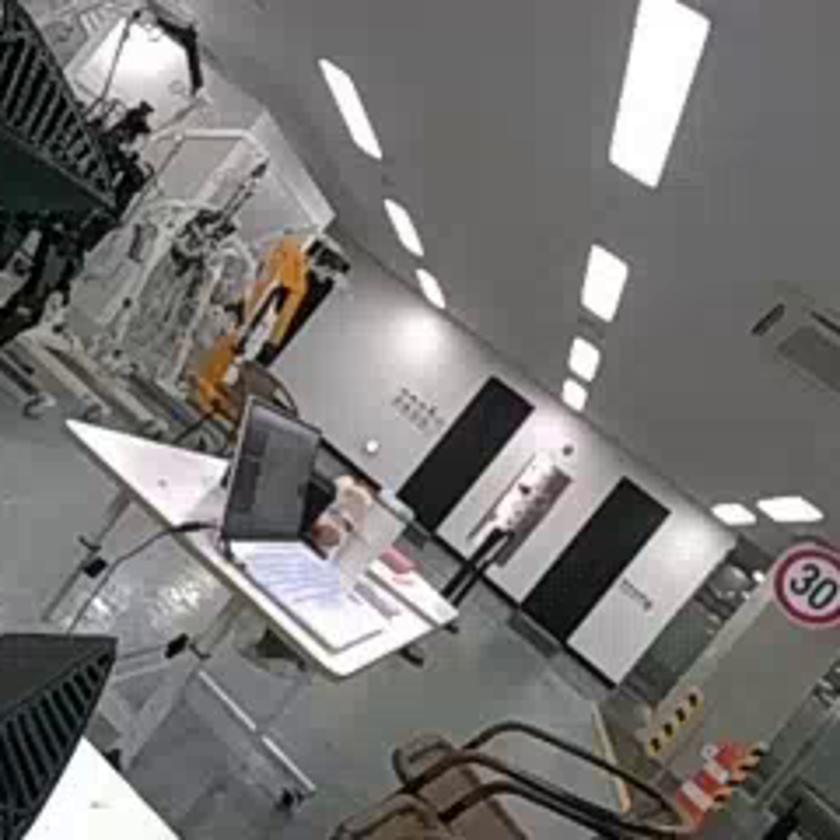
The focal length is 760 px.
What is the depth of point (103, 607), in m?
2.45
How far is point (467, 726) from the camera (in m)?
4.16
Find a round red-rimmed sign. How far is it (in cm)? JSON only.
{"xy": [817, 586], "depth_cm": 434.5}
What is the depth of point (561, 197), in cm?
457.2
